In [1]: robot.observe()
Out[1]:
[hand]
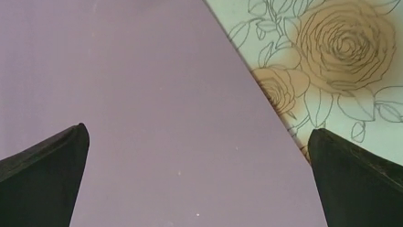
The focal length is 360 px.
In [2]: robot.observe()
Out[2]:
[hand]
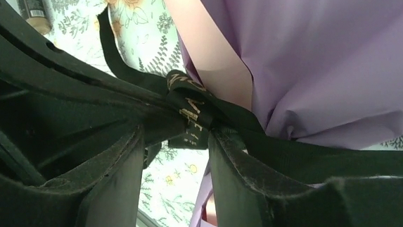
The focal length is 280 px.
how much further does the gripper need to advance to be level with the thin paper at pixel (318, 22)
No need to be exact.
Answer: 2cm.
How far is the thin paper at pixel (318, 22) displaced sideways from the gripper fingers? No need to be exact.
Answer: Right 6cm.
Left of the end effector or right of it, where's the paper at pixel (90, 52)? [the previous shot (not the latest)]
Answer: Left.
